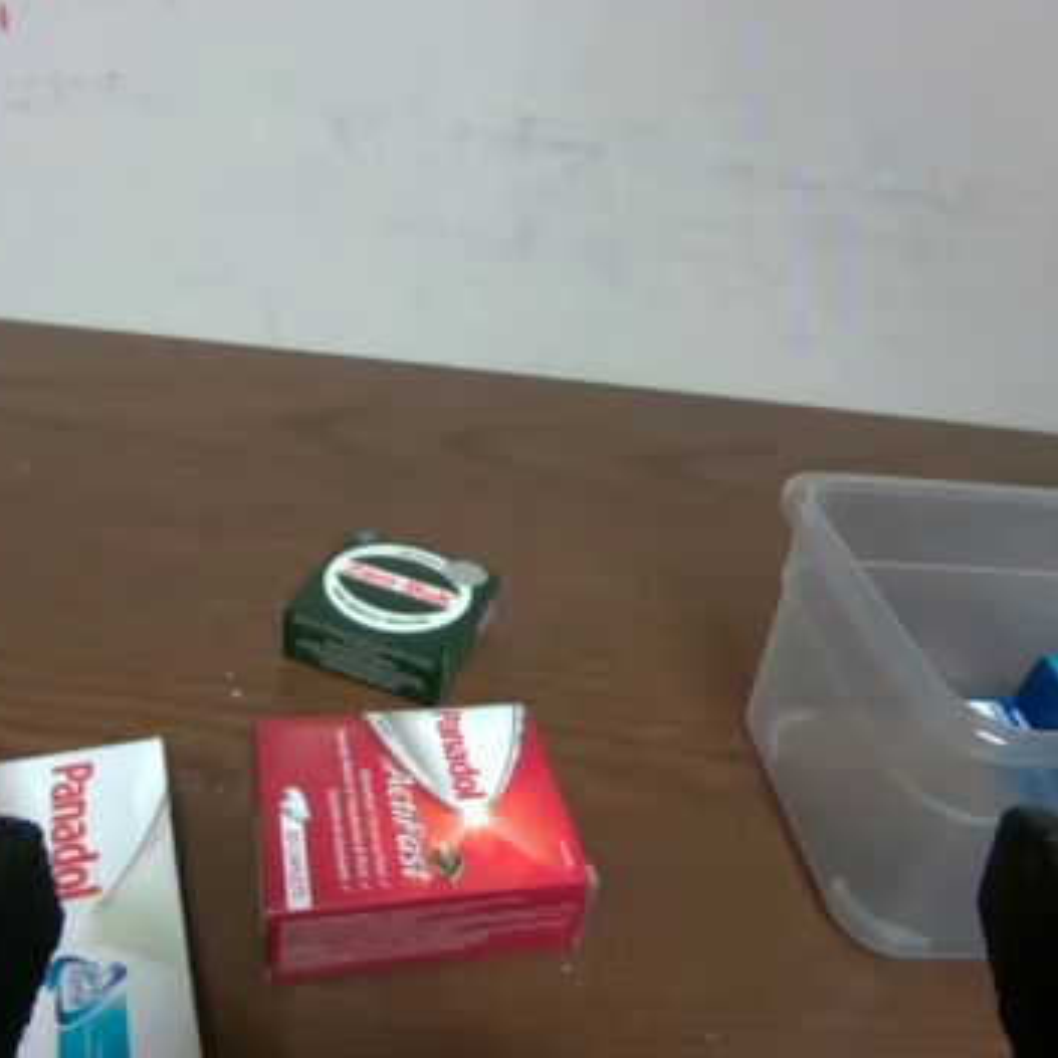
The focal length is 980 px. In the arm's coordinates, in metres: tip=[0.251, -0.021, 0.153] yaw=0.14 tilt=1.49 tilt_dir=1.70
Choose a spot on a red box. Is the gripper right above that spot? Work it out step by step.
Red box: pixel (423, 866)
Where the gripper would land: below the picture
Error right in the picture: about 0.004 m
Error up in the picture: about 0.112 m
Picture right, in the arm's axes = (cos(yaw), sin(yaw)) = (cos(0.14), sin(0.14)) = (0.990, 0.140)
Picture up, in the arm's axes = (-sin(yaw), cos(yaw)) = (-0.140, 0.990)
Move = error right * picture right + error up * picture up = 0.004 * (0.990, 0.140) + 0.112 * (-0.140, 0.990) = (-0.012, 0.111) m
Goal = tip + move = (0.251, -0.021) + (-0.012, 0.111) = (0.239, 0.090) m
Length of the move = sqrt((-0.012)^2 + 0.111^2) = 0.112 m
Lined up (within 0.02 m)? 0.112 >= 0.02, so no
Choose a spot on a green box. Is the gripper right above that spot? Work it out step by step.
Green box: pixel (390, 610)
Where the gripper would land: below the picture
Error right in the picture: about -0.016 m
Error up in the picture: about 0.228 m
Picture right, in the arm's axes = (cos(yaw), sin(yaw)) = (cos(0.14), sin(0.14)) = (0.990, 0.140)
Picture up, in the arm's axes = (-sin(yaw), cos(yaw)) = (-0.140, 0.990)
Move = error right * picture right + error up * picture up = -0.016 * (0.990, 0.140) + 0.228 * (-0.140, 0.990) = (-0.048, 0.223) m
Goal = tip + move = (0.251, -0.021) + (-0.048, 0.223) = (0.203, 0.202) m
Length of the move = sqrt((-0.048)^2 + 0.223^2) = 0.228 m
Lined up (within 0.02 m)? 0.228 >= 0.02, so no
